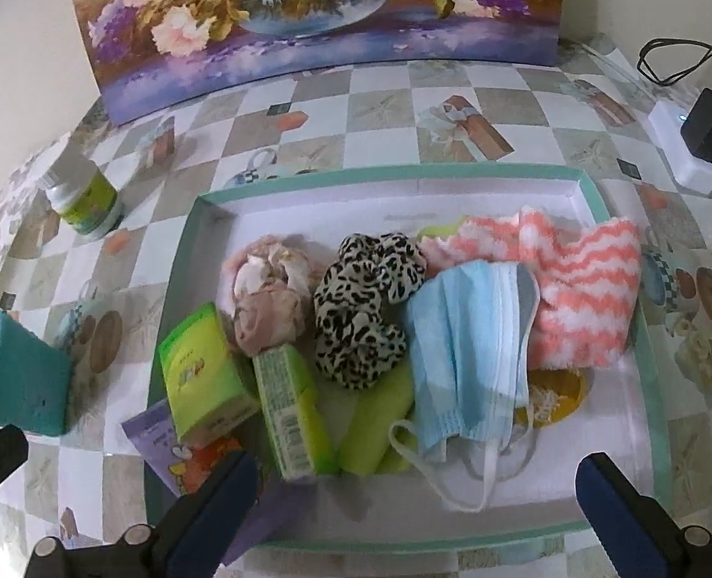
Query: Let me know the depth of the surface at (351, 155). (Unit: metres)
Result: Approximately 0.309 metres.
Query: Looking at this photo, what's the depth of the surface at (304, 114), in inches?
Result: Estimated at 13.8 inches.
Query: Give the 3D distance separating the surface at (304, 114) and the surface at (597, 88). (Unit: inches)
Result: 12.8 inches or so.
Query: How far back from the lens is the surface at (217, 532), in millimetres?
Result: I'd estimate 77 millimetres.
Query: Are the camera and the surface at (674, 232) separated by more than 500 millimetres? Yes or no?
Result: No.
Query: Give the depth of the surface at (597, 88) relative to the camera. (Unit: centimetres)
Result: It's about 33.3 centimetres away.
